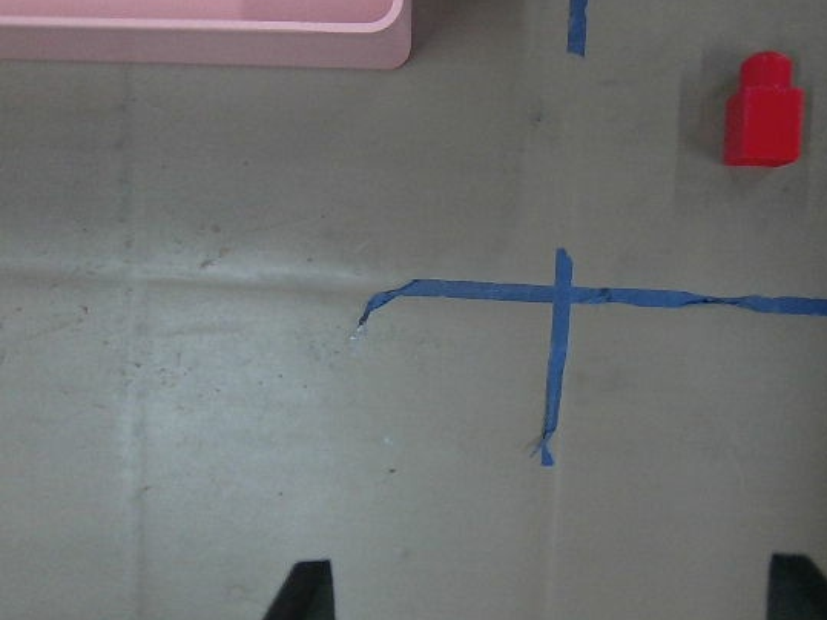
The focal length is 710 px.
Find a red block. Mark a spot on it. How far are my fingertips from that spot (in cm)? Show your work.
Where the fingertips would meet: at (548, 578), depth ≈ 16.0 cm
Red block: at (763, 111), depth ≈ 37.2 cm
Forward = object depth − fingertip depth = 37.2 − 16.0 = 21.2 cm
Right of the fingertips ≈ 12.7 cm
Down from the fingertips ≈ -16.5 cm
Distance = √(forward² + right² + down²) = √(21.2² + 12.7² + (-16.5)²) = 29.7 cm
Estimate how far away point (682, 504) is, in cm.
42.6
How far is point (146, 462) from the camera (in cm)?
42.3
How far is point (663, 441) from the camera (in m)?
0.422
